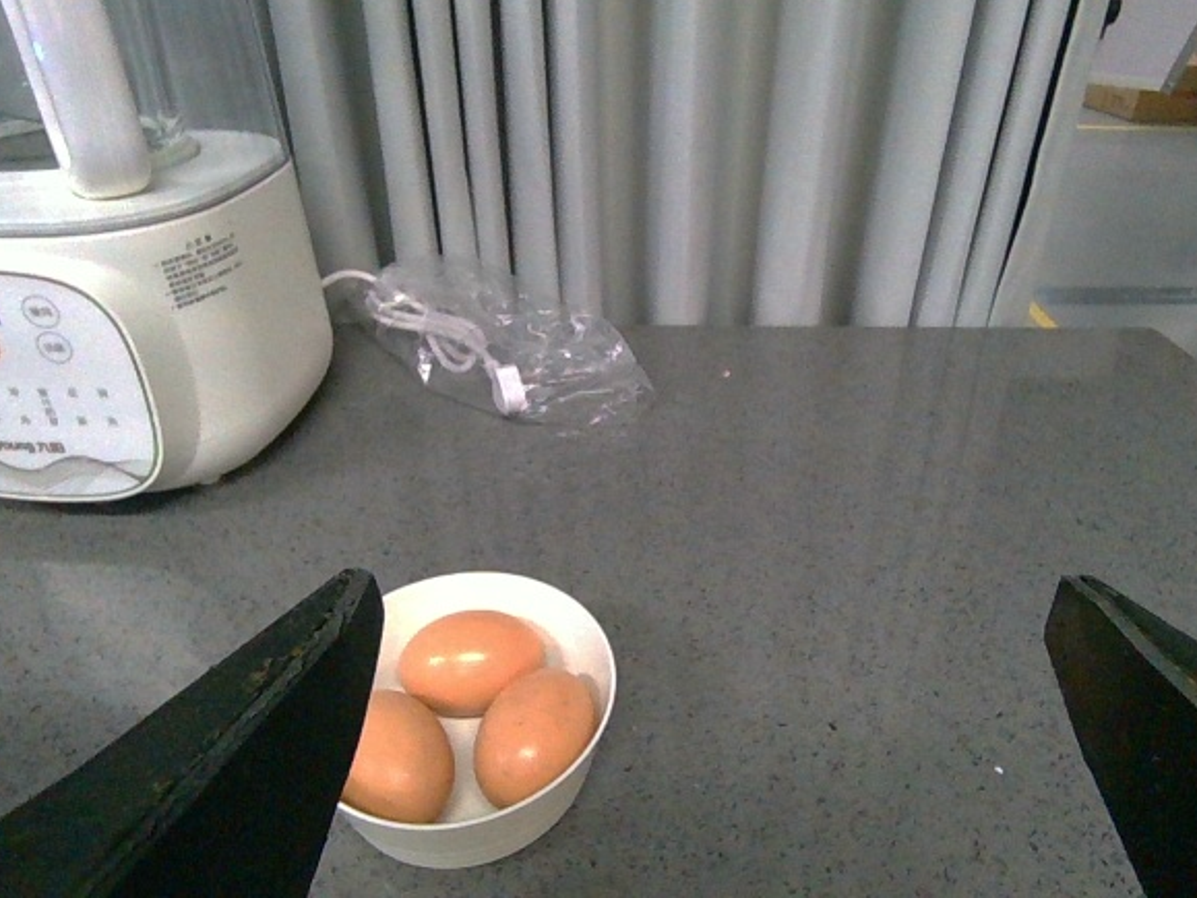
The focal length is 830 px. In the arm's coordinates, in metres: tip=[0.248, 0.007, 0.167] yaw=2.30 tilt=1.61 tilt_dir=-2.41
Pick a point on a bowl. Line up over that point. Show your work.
Bowl: at (474, 834)
Going straight down, the gripper lands: below the picture
Gap right in the picture: about -0.066 m
Gap up in the picture: about 0.093 m
Picture right, in the arm's axes = (cos(yaw), sin(yaw)) = (cos(2.30), sin(2.30)) = (-0.666, 0.746)
Picture up, in the arm's axes = (-sin(yaw), cos(yaw)) = (-0.746, -0.666)
Move = gap right * picture right + gap up * picture up = -0.066 * (-0.666, 0.746) + 0.093 * (-0.746, -0.666) = (-0.025, -0.111) m
Goal = tip + move = (0.248, 0.007) + (-0.025, -0.111) = (0.223, -0.104) m
Distance to move = sqrt((-0.025)^2 + (-0.111)^2) = 0.114 m
Lined up before the move (within 0.02 m)? 0.114 >= 0.02, so no
